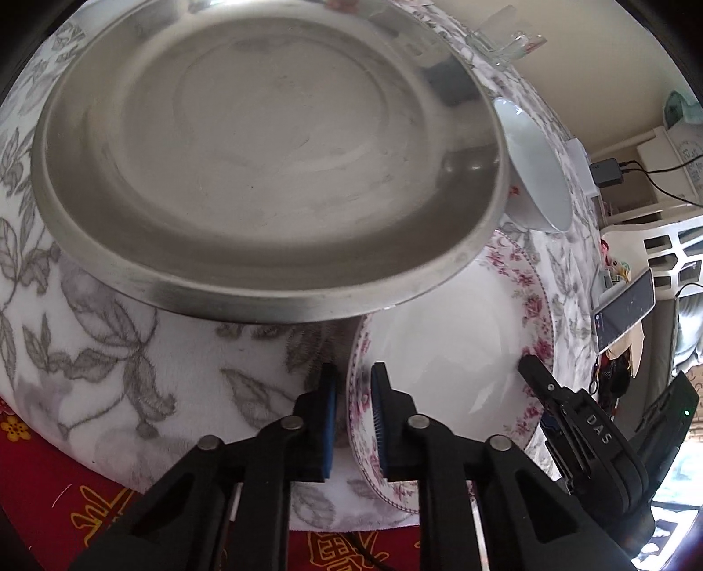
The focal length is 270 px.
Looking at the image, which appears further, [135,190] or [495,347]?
[495,347]

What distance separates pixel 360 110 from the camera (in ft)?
0.384

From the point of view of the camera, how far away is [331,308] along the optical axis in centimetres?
6.8

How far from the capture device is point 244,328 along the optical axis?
11.5cm

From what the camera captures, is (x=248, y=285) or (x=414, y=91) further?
(x=414, y=91)

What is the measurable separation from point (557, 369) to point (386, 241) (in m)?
0.260

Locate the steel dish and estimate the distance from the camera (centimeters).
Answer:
(263, 154), 9.6 centimeters

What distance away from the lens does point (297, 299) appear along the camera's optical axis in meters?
0.065

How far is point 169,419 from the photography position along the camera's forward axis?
9.6 centimetres

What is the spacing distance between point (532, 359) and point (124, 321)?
0.854 ft

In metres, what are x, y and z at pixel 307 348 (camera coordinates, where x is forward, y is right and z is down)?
(0.126, -0.020, 0.022)

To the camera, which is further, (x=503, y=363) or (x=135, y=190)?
(x=503, y=363)

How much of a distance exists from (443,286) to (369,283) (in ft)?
0.319

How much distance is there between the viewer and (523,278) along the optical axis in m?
0.169

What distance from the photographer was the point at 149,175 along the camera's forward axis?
78mm

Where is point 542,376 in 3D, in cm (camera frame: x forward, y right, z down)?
(15.4, 13.9, 5.4)

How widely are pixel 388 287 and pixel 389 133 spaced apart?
9.9 centimetres

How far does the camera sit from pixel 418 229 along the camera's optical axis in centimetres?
10.9
